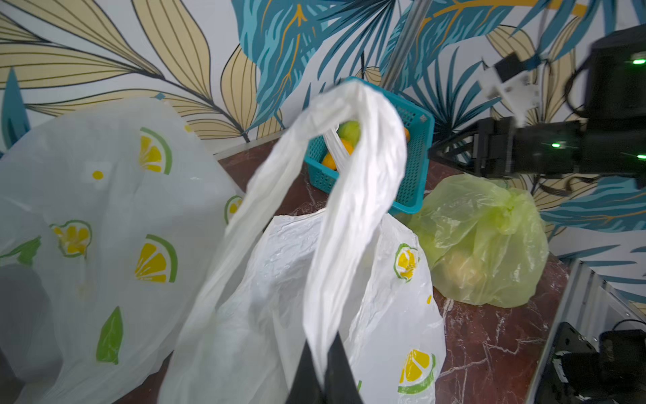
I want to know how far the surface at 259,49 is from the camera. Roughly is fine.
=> Approx. 18 inches
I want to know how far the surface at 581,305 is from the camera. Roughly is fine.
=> Approx. 21 inches
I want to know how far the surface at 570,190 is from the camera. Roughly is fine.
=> Approx. 22 inches
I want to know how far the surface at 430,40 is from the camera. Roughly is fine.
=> Approx. 26 inches
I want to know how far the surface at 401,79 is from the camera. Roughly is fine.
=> Approx. 31 inches
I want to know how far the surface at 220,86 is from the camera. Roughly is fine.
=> Approx. 18 inches
